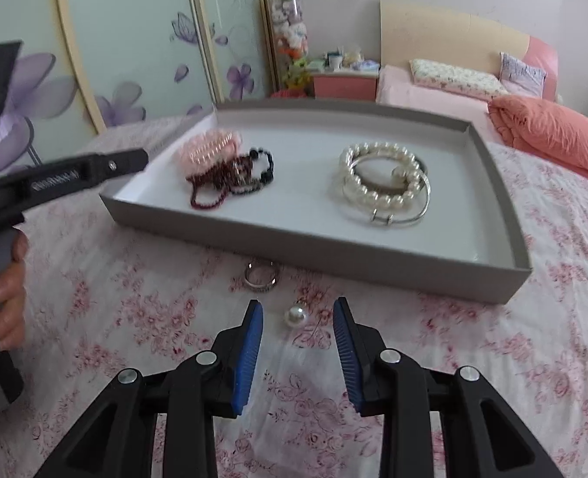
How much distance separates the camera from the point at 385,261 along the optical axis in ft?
0.425

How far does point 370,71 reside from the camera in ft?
4.906

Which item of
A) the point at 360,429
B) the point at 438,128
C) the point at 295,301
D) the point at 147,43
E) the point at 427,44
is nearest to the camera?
the point at 360,429

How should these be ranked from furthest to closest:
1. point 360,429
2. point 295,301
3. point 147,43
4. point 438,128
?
1. point 147,43
2. point 438,128
3. point 295,301
4. point 360,429

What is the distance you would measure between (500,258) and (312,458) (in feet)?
0.527

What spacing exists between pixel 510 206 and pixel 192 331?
0.219 m

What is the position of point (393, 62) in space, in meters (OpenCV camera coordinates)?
(0.719, -1.288, 1.552)

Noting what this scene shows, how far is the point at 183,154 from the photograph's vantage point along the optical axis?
0.270 metres

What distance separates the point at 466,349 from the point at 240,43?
6.416 ft

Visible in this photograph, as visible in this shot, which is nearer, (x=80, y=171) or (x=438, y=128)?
(x=80, y=171)

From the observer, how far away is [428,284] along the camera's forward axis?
132mm

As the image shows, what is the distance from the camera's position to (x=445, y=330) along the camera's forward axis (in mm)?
124

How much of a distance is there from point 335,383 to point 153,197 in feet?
0.747

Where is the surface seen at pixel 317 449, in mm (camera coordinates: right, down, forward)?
(10, 95, 93)

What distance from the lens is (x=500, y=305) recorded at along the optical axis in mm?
125

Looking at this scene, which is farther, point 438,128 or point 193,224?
point 438,128

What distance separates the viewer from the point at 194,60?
1132mm

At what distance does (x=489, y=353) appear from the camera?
108 mm

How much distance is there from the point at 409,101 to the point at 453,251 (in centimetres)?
127.0

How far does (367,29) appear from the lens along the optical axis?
1.474 metres

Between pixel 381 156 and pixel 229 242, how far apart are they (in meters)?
0.146

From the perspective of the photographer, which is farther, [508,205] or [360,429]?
[508,205]

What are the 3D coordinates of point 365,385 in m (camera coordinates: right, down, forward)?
(0.021, 0.042, 0.067)
